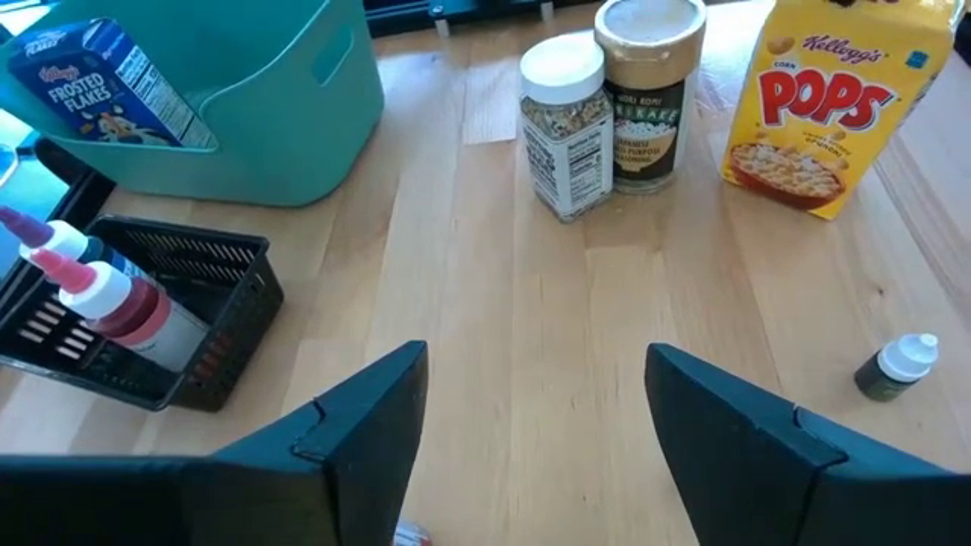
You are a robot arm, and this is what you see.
Operator: Which direction, right or left, takes the gripper closer to the black plastic slatted basket @ (x=229, y=337)?
Robot: left
Operator: Does the gripper move away from the smooth matt teal plastic bin @ (x=281, y=112) when it travels right?
Robot: yes
Operator: Starting at the smooth matt teal plastic bin @ (x=281, y=112) in the picture, would you move down or up to reach the black plastic slatted basket @ (x=229, y=337)?
Robot: down
Operator: After a forward step of 0.11 m, would the gripper's fingertips sit short of the black plastic slatted basket @ (x=229, y=337)?
Robot: yes
